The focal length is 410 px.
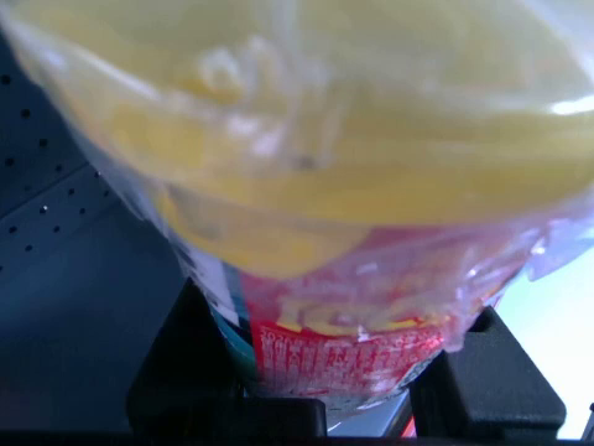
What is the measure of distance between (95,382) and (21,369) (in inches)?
2.04

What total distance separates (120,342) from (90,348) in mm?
21

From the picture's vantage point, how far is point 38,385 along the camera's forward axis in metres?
0.27

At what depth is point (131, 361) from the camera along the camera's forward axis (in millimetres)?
290

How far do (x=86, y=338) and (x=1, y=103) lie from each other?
0.556 feet

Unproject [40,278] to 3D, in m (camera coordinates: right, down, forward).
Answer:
(-0.202, 0.043, 0.310)

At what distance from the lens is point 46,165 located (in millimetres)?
284

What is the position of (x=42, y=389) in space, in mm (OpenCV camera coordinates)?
(-175, 114, 269)

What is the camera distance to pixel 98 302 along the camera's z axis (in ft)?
1.02

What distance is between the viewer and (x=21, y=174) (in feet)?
0.89

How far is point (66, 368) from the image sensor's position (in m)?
0.28

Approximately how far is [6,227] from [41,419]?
13.5 cm

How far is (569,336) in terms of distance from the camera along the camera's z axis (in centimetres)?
47.5

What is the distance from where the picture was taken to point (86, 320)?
0.30 m

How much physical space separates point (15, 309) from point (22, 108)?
148 mm

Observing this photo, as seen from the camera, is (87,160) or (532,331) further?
(532,331)

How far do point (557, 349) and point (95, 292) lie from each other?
0.49 meters

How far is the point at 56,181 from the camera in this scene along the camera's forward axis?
11.66 inches

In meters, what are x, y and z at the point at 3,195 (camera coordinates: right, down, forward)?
(-0.201, -0.019, 0.269)
